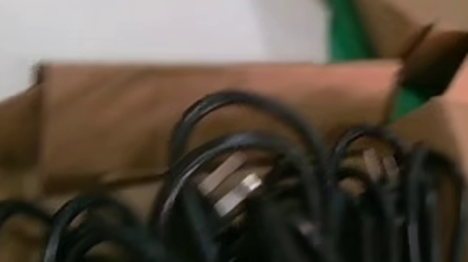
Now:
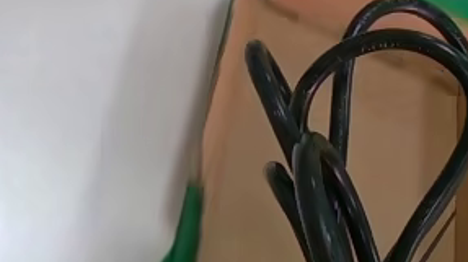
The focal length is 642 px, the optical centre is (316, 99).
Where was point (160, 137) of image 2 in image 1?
out of view
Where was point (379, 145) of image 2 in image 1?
out of view
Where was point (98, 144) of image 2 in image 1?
out of view
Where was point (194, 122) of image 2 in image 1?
out of view
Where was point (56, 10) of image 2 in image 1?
out of view
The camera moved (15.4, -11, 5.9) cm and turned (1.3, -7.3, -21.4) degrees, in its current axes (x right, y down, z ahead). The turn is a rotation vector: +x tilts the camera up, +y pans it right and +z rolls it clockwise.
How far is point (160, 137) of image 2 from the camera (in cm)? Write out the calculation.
Same point in image 1: out of view, so can't triangulate
Estimated depth ≈ 36.4 cm
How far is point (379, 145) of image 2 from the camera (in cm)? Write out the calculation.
Same point in image 1: out of view, so can't triangulate
Estimated depth ≈ 43.3 cm
